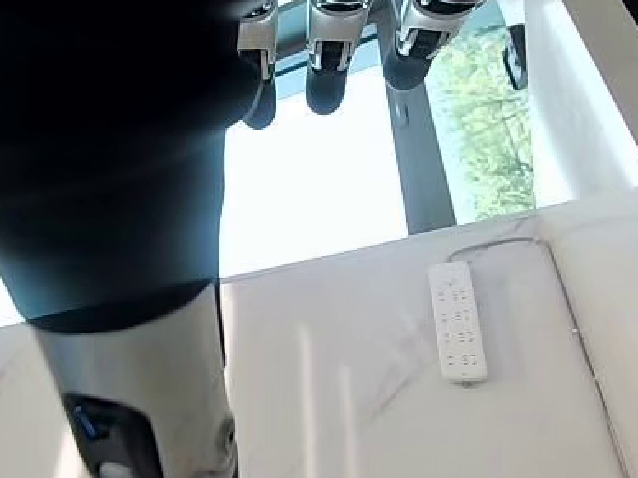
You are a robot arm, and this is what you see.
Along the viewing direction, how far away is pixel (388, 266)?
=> Approx. 105.0cm
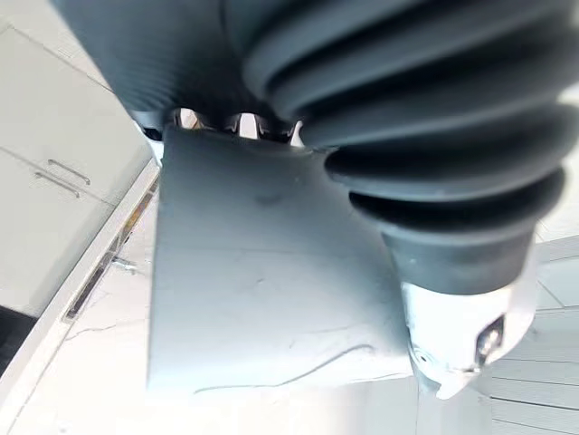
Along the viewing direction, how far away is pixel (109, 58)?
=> Approx. 7.0cm
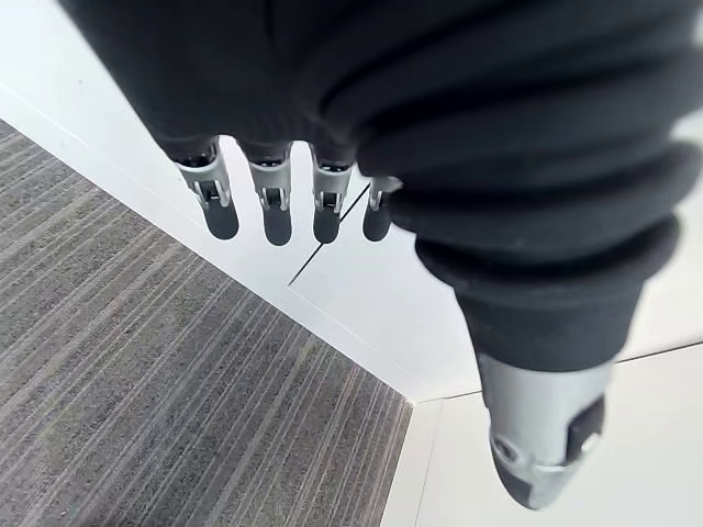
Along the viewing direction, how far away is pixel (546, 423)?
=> Approx. 6.9cm
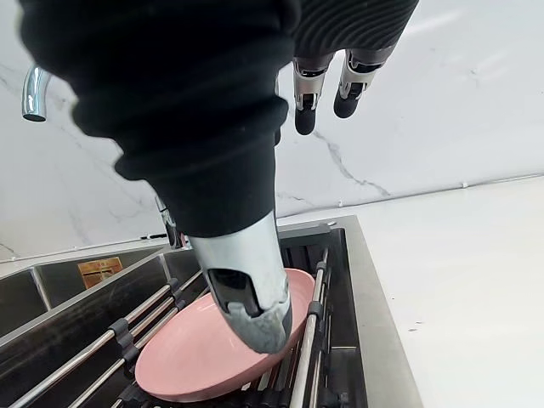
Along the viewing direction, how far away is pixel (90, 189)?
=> Approx. 63.6cm
